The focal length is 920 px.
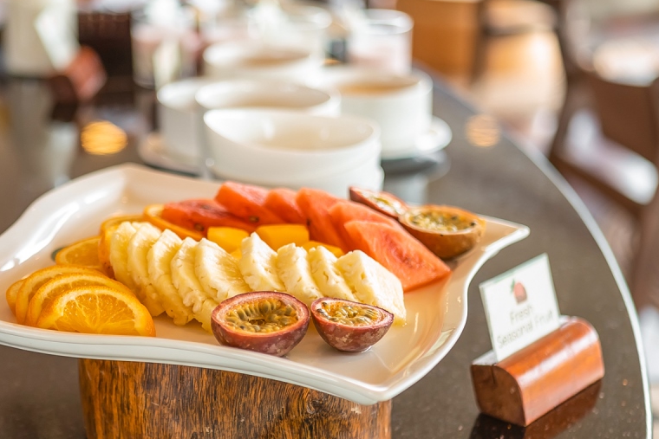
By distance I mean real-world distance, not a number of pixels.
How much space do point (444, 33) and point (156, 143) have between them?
361cm

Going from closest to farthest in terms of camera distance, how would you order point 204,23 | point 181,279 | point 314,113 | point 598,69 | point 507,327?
point 181,279 → point 507,327 → point 314,113 → point 204,23 → point 598,69

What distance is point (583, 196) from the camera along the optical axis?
345cm

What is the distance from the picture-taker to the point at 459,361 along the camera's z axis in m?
0.94

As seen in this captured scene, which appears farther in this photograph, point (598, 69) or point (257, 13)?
point (598, 69)

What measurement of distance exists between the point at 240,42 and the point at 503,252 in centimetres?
60

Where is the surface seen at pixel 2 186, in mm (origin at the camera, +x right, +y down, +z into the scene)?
(-472, -48, 1309)

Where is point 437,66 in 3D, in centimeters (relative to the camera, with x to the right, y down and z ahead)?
(58, -83, 495)

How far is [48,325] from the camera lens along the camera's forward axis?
2.19ft

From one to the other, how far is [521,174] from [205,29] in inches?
29.4

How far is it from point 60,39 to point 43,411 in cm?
117

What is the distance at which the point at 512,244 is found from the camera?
119 centimetres

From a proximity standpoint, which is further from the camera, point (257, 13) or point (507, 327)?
point (257, 13)

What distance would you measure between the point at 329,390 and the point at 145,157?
0.81 metres

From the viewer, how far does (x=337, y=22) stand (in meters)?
1.98

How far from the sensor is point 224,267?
0.75 meters

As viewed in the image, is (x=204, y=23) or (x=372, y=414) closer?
(x=372, y=414)

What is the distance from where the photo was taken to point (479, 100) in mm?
4453

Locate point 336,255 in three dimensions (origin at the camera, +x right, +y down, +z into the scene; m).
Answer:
(0.01, 0.03, 0.80)

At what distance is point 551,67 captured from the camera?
16.3 ft

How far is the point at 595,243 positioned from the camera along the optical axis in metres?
1.21

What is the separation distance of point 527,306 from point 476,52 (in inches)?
150

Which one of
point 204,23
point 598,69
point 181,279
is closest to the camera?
point 181,279
